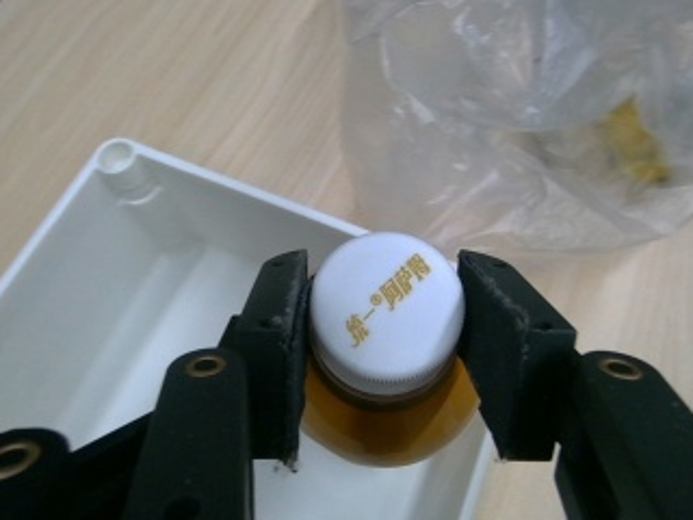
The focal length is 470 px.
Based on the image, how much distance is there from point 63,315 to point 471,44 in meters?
0.22

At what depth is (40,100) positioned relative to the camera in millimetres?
326

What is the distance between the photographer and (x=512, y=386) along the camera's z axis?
7.7 cm

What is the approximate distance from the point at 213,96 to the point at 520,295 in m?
0.29

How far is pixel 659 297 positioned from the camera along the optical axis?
10.16 inches

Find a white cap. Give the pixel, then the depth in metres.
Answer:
(386,310), 0.091 metres

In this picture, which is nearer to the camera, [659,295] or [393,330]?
[393,330]

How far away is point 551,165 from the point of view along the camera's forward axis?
26.6cm

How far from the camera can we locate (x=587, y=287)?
261 millimetres

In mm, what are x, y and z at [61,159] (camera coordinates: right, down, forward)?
(-188, -67, 307)

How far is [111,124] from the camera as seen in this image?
12.43 inches

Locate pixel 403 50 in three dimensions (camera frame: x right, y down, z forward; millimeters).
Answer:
(25, -90, 202)

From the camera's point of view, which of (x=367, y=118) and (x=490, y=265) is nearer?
(x=490, y=265)

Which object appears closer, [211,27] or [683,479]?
[683,479]

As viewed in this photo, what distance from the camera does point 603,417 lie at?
62 millimetres

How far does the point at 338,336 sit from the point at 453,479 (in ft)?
0.52

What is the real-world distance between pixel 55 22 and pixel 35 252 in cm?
25.6

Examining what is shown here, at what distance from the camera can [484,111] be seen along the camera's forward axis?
0.20 m
